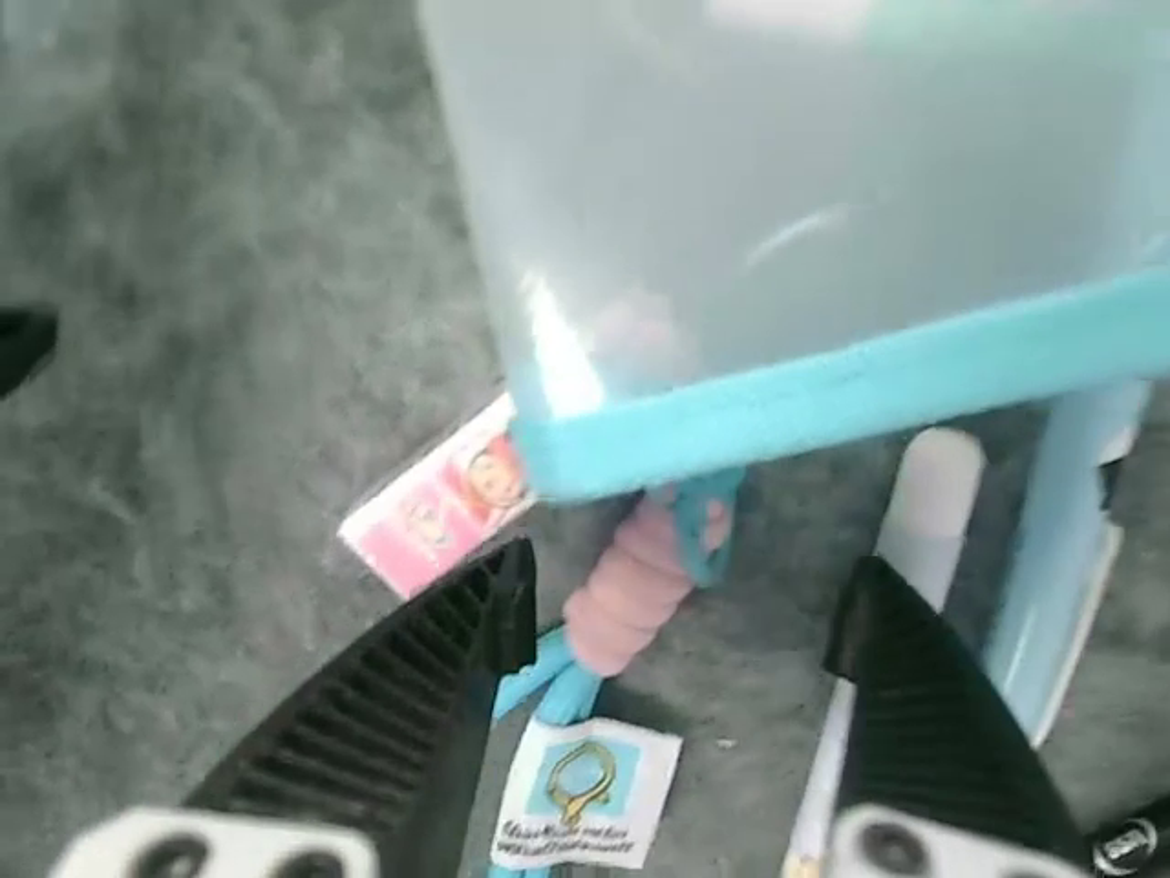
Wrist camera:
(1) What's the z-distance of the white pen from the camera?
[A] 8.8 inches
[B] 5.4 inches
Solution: B
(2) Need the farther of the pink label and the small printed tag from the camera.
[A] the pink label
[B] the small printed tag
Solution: B
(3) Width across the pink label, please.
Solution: 0.6 inches
